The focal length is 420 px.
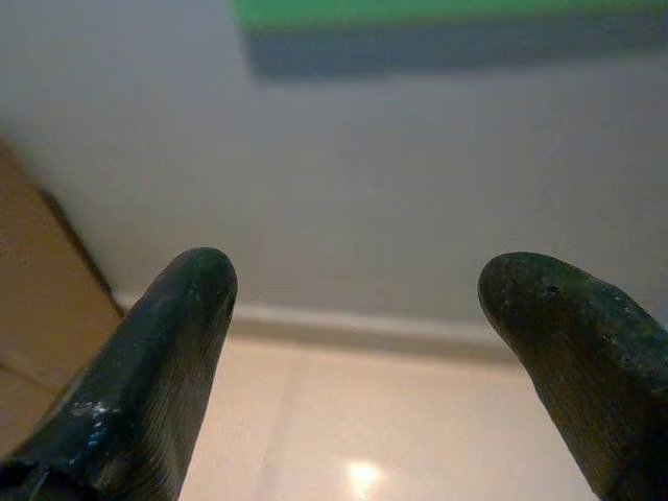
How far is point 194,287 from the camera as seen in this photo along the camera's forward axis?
7.9 cm

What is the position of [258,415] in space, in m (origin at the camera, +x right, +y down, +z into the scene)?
(-0.139, 0.314, 0.784)

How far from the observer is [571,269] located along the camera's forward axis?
0.260 feet

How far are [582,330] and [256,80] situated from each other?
49.6 cm

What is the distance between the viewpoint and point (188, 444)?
7.5 cm

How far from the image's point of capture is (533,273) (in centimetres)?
8.4

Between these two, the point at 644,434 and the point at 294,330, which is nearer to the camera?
the point at 644,434

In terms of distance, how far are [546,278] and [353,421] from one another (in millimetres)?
748

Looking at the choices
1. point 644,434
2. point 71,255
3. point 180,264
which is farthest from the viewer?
point 71,255

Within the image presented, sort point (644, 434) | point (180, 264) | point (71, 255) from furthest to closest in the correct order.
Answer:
point (71, 255) > point (180, 264) > point (644, 434)

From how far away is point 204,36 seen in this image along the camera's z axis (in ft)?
1.55

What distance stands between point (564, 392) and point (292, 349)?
2.713ft

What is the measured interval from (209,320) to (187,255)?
0.052 ft

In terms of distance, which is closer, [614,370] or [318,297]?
[614,370]

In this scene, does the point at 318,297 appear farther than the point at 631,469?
Yes

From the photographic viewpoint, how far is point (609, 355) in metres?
0.06

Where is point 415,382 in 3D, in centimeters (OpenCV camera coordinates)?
(15.6, 25.6, 79.8)

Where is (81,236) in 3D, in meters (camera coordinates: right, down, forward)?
(-0.485, -0.019, 0.816)

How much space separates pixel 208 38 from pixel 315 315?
0.52 m

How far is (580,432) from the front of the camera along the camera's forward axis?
0.241 ft

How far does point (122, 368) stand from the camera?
0.06m

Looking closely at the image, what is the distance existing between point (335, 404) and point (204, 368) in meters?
0.75

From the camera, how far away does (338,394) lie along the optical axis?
79.7 cm
